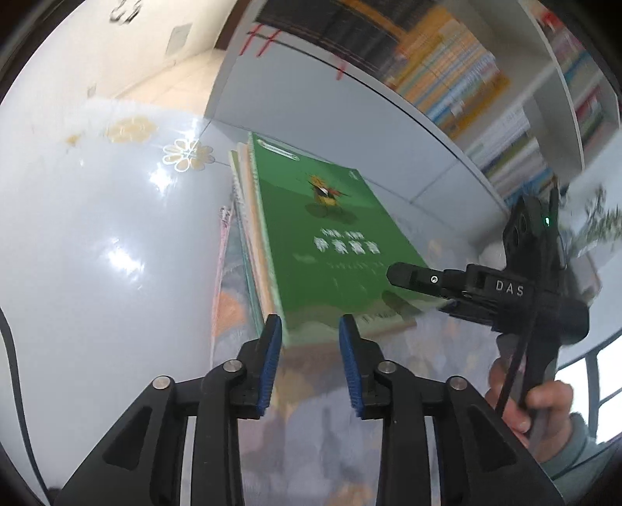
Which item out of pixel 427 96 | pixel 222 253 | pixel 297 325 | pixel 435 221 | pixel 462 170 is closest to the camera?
pixel 297 325

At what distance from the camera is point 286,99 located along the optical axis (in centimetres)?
33.5

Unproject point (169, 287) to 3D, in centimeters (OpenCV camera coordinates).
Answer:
(-11.5, 2.4, 17.4)

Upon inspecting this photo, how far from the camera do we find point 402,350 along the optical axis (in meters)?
0.261

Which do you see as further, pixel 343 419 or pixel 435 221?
pixel 435 221

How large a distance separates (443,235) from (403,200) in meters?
0.149

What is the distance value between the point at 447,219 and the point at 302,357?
603 mm

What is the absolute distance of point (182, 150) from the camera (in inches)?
10.59

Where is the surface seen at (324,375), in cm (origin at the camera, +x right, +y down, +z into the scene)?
(1.4, 10.5, 19.8)

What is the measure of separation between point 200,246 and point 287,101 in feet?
0.952

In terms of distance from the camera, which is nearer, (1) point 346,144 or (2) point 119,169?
(2) point 119,169

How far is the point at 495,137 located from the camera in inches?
15.88

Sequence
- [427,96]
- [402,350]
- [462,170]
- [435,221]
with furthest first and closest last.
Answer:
[435,221]
[462,170]
[427,96]
[402,350]

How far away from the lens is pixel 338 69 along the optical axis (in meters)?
0.292

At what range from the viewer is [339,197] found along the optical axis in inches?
9.70

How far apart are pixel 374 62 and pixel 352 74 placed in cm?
5.1

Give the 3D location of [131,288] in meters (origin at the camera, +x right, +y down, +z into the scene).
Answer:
(-0.144, 0.024, 0.155)

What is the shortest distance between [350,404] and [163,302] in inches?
7.39

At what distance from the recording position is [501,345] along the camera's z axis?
121 millimetres

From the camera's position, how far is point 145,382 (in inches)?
4.92

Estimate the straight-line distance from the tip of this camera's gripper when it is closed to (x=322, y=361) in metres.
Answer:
0.095

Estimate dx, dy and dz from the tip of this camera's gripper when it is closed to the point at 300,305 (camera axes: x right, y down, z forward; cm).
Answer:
(-0.4, -0.7, 0.9)

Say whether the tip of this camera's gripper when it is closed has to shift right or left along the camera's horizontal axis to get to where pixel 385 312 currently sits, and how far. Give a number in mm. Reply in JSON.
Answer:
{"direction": "right", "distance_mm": 59}

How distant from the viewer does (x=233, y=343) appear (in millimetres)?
176

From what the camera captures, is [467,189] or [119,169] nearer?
[119,169]

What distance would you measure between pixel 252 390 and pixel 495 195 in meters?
0.749

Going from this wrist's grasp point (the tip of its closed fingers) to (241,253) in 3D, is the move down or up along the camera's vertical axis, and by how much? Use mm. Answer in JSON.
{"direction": "up", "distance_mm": 40}
